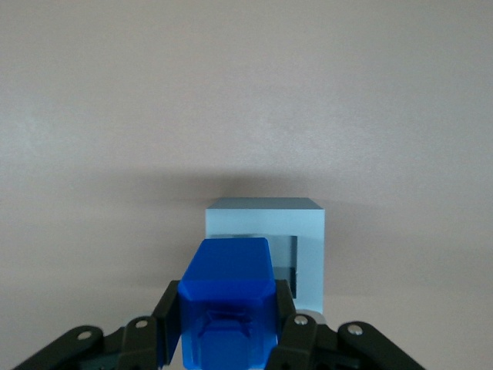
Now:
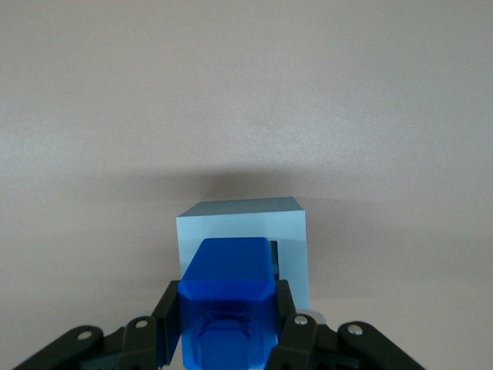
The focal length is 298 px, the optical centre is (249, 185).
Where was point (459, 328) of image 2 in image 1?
[456, 331]
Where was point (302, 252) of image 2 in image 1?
[319, 248]
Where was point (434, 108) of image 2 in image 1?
[444, 123]
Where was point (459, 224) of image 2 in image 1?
[461, 233]
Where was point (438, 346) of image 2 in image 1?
[435, 346]
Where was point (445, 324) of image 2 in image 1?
[443, 326]
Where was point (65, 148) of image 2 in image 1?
[95, 139]
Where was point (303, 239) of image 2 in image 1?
[321, 237]
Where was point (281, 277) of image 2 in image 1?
[299, 271]
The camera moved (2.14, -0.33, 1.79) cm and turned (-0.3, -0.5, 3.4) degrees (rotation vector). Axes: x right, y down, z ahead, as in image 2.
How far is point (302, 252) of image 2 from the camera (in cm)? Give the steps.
Match in image 1: (319, 248)
Lens distortion: small
Without the rotation = (319, 248) rotated by (0.3, 0.5, -3.4) degrees = (325, 242)
Disparity in x = 325 - 302 = 23 px
Pixels from centre = 325 - 249 = 76 px
Depth = (focal length * move right - pixels from centre * move ahead) / disparity = (298 * 2.14 - 76 * 1.79) / 23 = (637.72 - 136.04) / 23 = 501.68 / 23 = 21.8 cm
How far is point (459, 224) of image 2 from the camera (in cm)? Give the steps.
Match in image 1: (461, 233)
Lens distortion: small
Without the rotation = (461, 233) rotated by (0.3, 0.5, -3.4) degrees = (467, 219)
Disparity in x = 467 - 459 = 8 px, too small to triangulate
Estimated depth: about 28.3 cm
